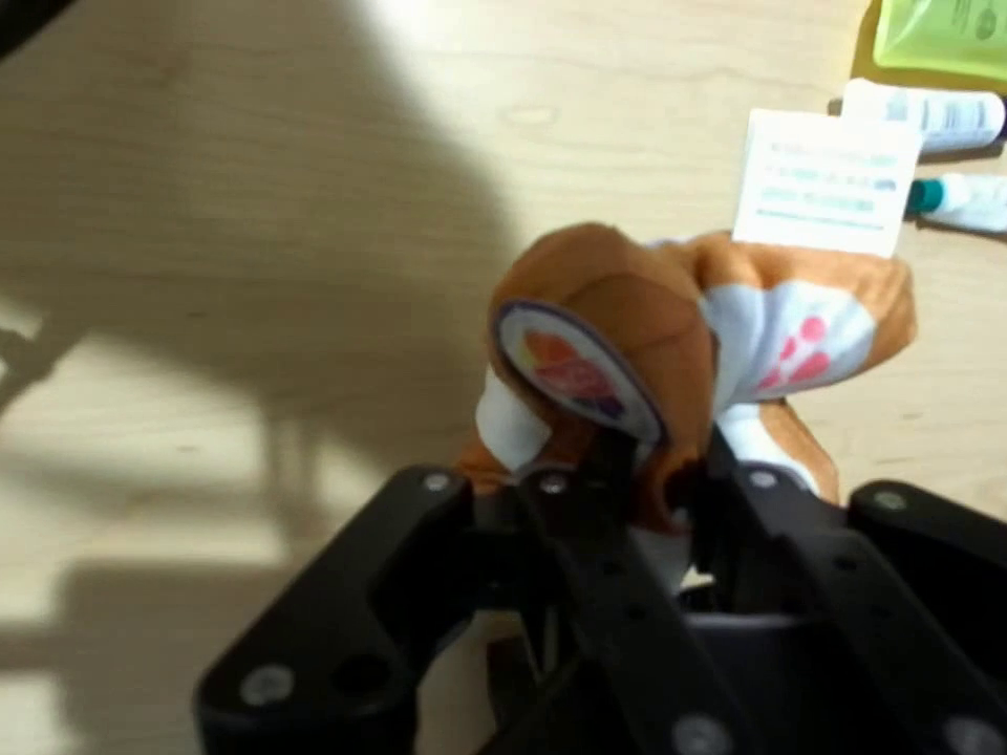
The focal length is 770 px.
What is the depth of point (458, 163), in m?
0.236
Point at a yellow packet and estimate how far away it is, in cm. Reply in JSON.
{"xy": [979, 43], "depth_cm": 27.7}
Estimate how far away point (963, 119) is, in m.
0.274
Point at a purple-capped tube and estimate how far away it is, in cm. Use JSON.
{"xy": [942, 113], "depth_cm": 27.2}
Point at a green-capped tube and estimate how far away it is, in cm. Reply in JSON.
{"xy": [989, 202], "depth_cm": 29.1}
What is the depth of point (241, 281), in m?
0.220
